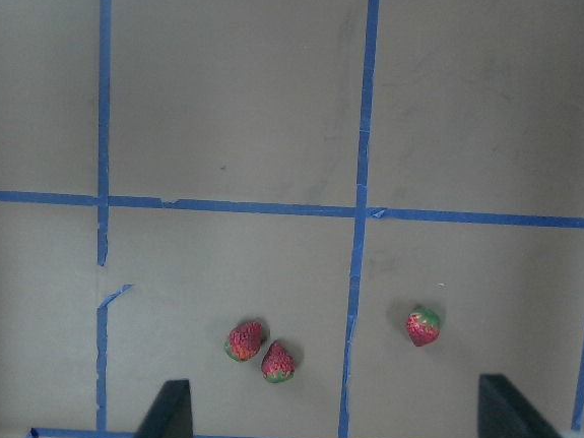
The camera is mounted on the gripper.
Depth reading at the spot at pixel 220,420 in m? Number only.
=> 0.473
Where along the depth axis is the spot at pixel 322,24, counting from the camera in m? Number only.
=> 0.431
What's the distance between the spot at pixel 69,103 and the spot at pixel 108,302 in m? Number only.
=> 0.191
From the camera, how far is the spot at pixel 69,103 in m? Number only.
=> 0.438
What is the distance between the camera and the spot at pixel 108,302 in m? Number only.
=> 0.458
